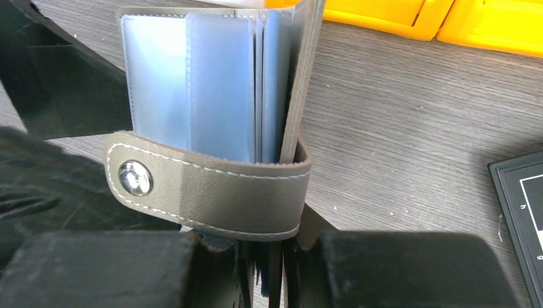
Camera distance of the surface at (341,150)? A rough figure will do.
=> 234mm
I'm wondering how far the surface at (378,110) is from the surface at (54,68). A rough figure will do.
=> 210mm
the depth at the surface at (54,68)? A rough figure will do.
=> 139mm
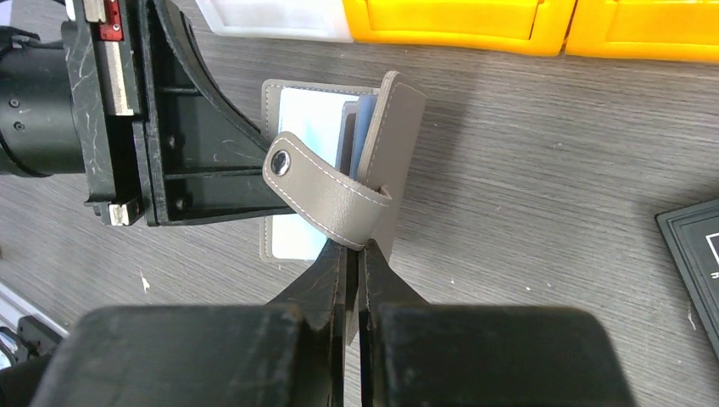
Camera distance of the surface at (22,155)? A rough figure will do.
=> 153mm
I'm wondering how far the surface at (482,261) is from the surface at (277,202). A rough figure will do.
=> 131mm
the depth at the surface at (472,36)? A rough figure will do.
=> 197mm
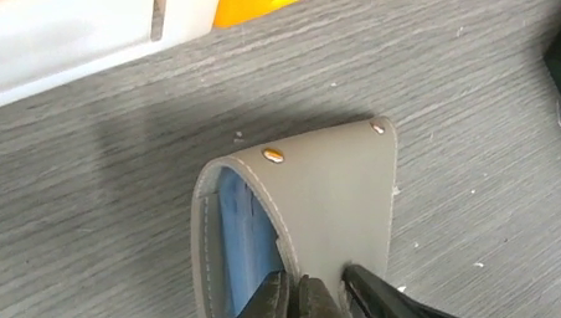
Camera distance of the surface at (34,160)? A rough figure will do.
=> 161mm
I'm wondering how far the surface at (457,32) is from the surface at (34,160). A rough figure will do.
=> 182mm
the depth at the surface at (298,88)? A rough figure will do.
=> 206mm
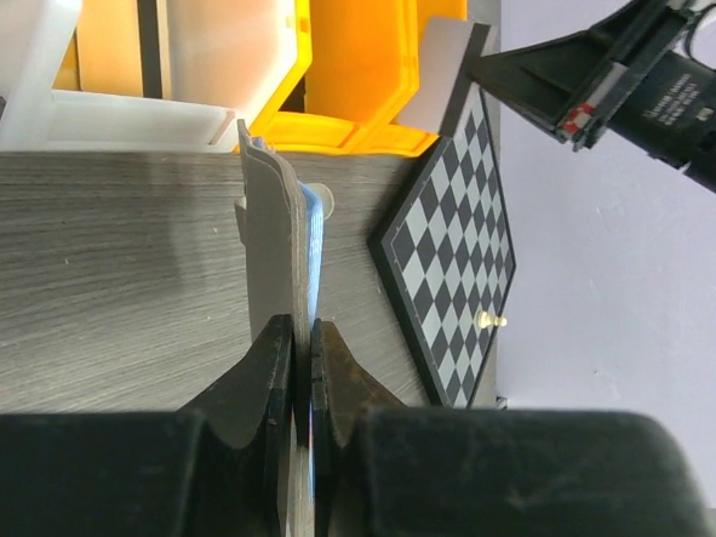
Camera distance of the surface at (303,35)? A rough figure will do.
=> 247mm
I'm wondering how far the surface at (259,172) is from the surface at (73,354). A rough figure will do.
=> 158mm
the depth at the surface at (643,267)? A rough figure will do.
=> 748mm
